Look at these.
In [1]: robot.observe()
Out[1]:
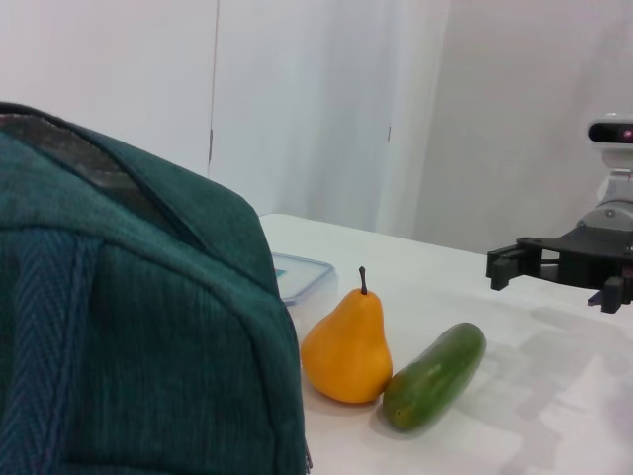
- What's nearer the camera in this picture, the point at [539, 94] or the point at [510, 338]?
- The point at [510, 338]
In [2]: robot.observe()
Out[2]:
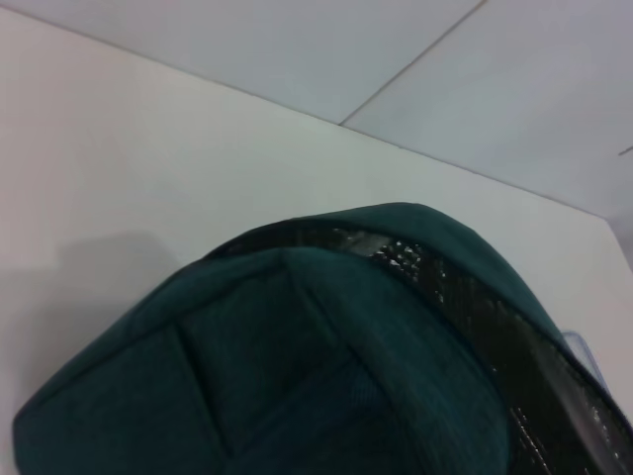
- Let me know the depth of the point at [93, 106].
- 36.6 cm
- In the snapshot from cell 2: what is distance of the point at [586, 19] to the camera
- 47.4 cm
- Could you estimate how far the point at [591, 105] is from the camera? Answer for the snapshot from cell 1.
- 143.9 cm
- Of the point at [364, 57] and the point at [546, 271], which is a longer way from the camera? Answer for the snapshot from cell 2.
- The point at [546, 271]
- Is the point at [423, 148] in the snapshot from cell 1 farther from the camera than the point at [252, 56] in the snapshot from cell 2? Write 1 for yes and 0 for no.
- 1
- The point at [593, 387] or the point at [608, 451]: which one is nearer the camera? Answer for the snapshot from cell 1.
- The point at [608, 451]
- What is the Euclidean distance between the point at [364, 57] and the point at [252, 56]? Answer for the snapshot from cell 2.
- 8.8 cm
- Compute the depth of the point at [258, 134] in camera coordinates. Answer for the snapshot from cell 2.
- 46.1 cm
